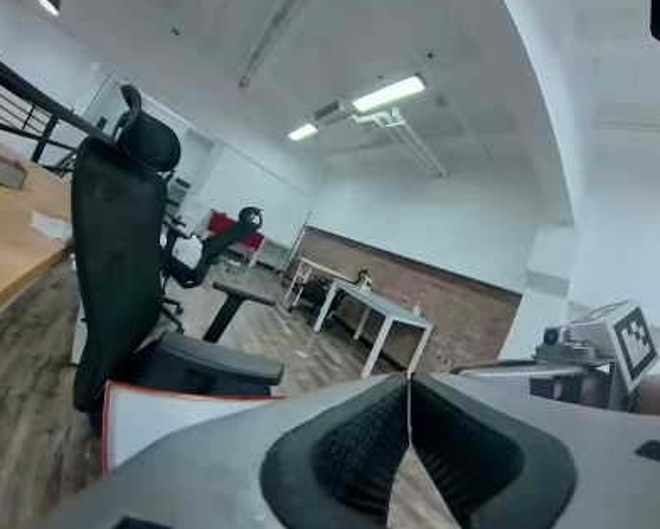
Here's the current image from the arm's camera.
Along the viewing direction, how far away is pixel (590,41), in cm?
around 83.6 centimeters
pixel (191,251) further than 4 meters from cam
no
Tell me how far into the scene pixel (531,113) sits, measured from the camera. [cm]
around 95.9 centimeters
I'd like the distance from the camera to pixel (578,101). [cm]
around 111.5 centimeters
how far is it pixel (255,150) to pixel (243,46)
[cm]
around 230.4 centimeters
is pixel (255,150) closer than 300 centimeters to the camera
no
